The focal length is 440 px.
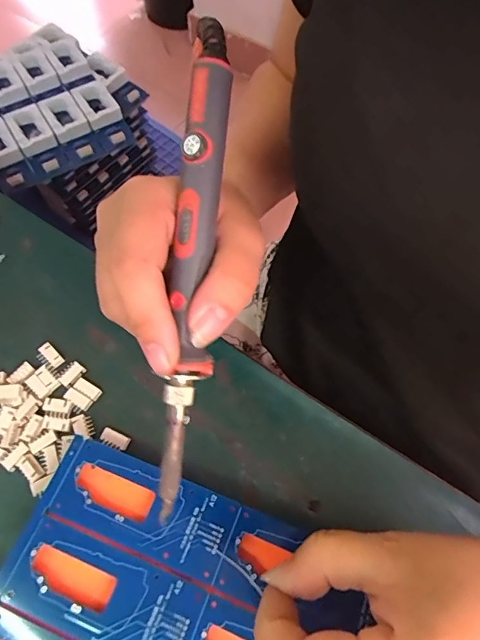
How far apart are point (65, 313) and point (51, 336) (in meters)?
0.017

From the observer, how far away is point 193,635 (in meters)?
0.197

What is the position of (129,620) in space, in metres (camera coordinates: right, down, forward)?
(-0.050, 0.136, 0.200)

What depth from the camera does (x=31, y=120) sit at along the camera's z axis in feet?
1.732

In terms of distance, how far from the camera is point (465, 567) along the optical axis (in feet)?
0.502

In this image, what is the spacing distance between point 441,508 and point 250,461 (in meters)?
0.108

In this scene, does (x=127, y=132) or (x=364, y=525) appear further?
(x=127, y=132)

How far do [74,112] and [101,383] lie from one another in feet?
1.312

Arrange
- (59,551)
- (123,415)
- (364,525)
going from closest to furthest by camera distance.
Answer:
(59,551), (364,525), (123,415)

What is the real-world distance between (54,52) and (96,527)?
1.933ft

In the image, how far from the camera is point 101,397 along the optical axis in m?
0.267

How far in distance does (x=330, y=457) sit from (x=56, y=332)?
18.7cm

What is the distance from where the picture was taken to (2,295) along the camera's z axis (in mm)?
294

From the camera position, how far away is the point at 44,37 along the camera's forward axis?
0.596 m

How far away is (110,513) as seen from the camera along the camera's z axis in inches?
8.62

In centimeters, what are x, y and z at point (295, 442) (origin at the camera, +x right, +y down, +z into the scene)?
(3.3, 7.3, 26.0)

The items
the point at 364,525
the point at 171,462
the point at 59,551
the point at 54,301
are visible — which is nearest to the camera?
the point at 171,462

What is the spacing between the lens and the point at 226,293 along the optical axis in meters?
0.180

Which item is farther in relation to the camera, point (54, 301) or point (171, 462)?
point (54, 301)

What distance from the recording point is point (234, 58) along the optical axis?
1441 millimetres

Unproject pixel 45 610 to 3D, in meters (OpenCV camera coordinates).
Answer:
(-0.089, 0.133, 0.202)

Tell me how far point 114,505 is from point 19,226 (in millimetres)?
209
